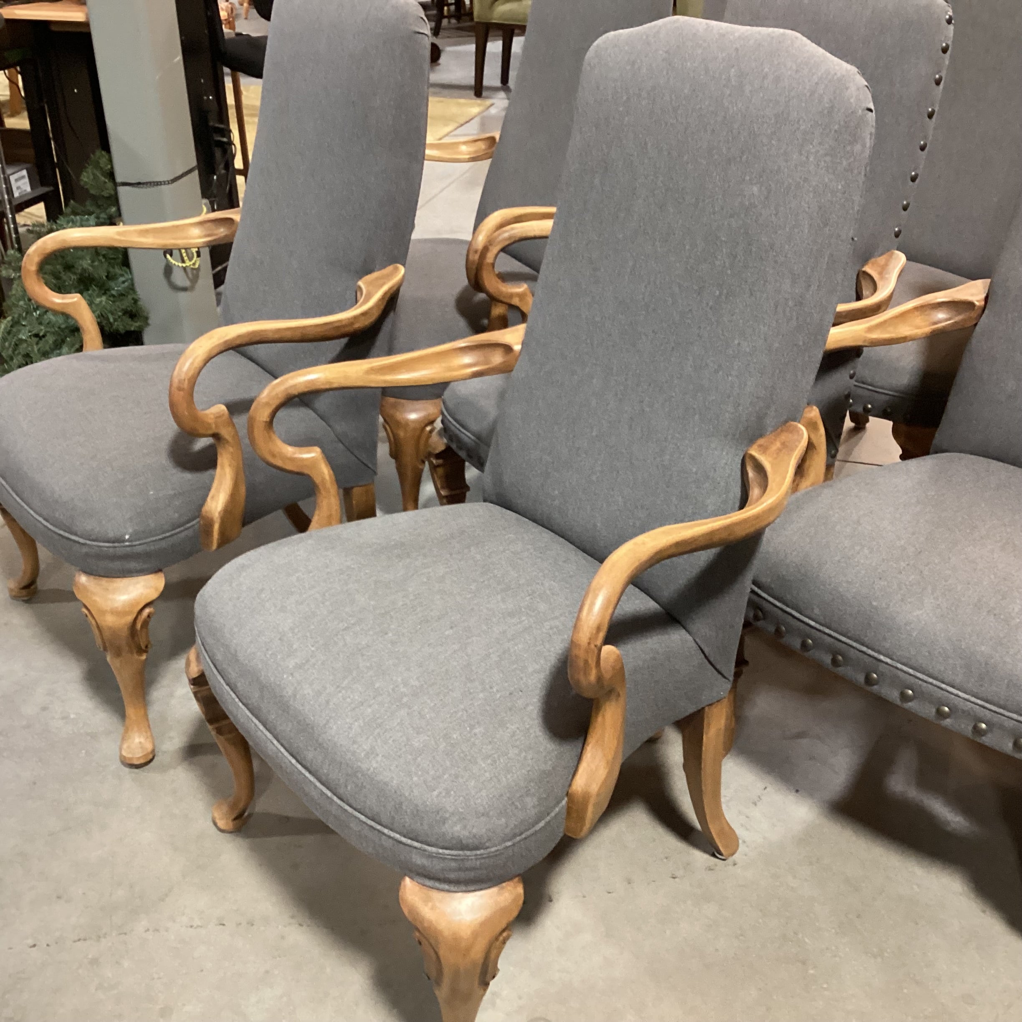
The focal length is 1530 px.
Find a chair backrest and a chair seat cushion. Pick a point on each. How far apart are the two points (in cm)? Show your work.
Chair backrest: at (683, 293), depth: about 176.2 cm
Chair seat cushion: at (432, 680), depth: about 166.6 cm
Gap in the image plane: about 51.8 cm
Depth gap = 176.2 - 166.6 = 9.6 cm
Distance = sqrt(gap in the image plane^2 + depth gap^2) = sqrt(51.8^2 + 9.6^2) = 52.7 cm
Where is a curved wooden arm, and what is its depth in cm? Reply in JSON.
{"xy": [613, 585], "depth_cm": 154.7}
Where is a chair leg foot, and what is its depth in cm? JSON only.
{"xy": [125, 647], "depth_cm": 211.5}
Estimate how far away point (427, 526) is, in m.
1.936
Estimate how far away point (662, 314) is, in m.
1.783
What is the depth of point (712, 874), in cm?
204.9
